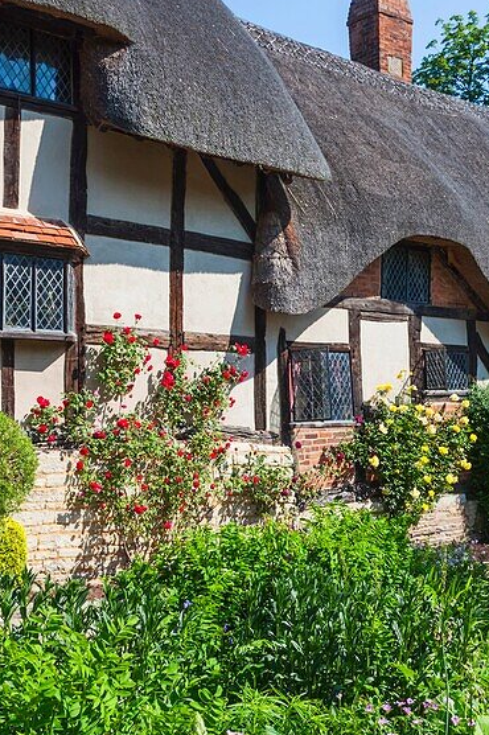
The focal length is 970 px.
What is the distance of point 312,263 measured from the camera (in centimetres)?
978

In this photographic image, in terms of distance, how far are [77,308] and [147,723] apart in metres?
5.49

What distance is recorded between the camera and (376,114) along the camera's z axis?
1230cm

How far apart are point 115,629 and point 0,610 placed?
2.47 ft

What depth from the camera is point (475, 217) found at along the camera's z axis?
12.0 metres

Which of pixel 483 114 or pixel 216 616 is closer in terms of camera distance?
pixel 216 616

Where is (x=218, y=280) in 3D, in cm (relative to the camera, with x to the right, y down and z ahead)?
(-25, -85, 951)

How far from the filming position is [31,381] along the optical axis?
26.6 feet

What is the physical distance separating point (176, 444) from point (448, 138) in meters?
7.25

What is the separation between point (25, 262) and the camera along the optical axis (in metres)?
8.07

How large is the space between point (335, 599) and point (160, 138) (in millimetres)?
4715

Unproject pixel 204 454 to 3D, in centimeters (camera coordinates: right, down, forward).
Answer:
(-36, 79, 883)

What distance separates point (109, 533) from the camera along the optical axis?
8.26 m

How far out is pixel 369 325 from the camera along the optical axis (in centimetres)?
1115

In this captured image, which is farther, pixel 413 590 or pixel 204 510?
pixel 204 510

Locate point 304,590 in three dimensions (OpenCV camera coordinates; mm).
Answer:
(322, 1182, 5130)

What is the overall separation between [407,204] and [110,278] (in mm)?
3919

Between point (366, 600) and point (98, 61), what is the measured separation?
5.33 m

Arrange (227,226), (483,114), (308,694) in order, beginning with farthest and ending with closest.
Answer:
(483,114)
(227,226)
(308,694)

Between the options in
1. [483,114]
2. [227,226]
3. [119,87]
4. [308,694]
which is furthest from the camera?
[483,114]

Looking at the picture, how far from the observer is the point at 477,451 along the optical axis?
462 inches

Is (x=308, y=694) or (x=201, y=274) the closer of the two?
(x=308, y=694)

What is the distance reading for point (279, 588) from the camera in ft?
16.6
